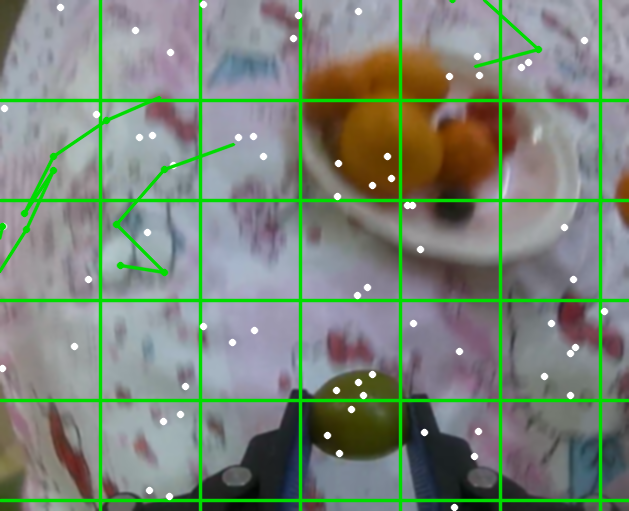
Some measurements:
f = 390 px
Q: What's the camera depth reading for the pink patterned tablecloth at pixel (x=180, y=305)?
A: Roughly 186mm.
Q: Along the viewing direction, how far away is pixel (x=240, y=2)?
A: It's about 310mm away.
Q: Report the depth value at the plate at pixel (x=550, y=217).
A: Around 214mm.
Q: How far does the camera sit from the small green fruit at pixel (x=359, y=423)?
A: Looks like 103mm.
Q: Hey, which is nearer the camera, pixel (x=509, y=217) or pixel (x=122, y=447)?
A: Pixel (x=122, y=447) is the nearer one.
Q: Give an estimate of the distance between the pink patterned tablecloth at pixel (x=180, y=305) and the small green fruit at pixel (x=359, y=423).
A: About 118mm apart.
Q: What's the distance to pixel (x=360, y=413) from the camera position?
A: 104mm.
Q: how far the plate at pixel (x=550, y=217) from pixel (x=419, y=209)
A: About 87mm apart.
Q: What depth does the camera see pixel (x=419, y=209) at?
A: Pixel (x=419, y=209) sits about 234mm away.
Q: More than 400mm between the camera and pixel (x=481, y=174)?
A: Nope.
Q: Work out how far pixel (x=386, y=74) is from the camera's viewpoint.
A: It's 231mm away.
